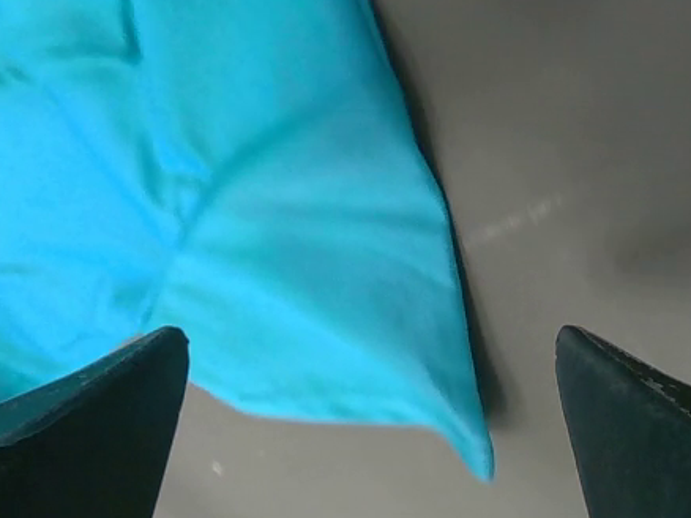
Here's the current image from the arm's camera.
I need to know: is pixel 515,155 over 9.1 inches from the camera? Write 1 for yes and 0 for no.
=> 0
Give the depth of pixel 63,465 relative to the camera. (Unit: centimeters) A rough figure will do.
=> around 9 centimeters
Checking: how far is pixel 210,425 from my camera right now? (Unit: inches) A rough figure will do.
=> around 14 inches
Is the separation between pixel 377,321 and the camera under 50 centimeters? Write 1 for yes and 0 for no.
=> 1
